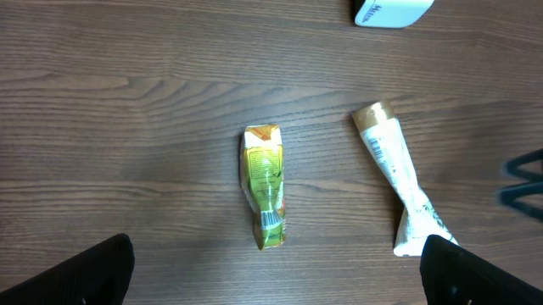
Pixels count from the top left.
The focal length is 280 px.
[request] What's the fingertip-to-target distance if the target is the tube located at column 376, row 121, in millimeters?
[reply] 267 mm
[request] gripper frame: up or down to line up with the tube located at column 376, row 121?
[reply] down
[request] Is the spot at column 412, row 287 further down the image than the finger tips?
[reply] yes
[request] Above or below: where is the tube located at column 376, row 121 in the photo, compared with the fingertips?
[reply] above
